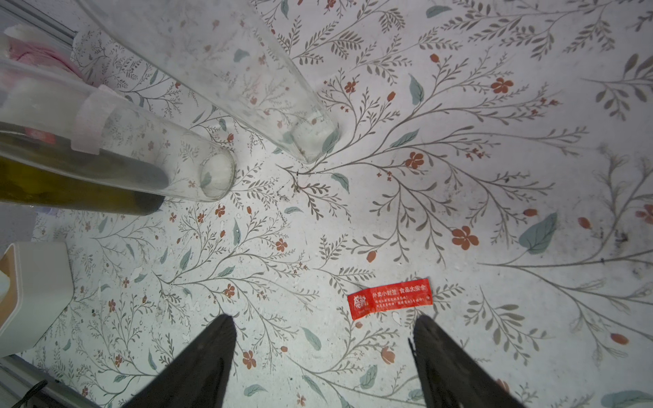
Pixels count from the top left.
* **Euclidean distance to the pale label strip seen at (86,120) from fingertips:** 22.6cm
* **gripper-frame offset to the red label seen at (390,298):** 6.0cm right, 8.3cm down, 8.9cm forward
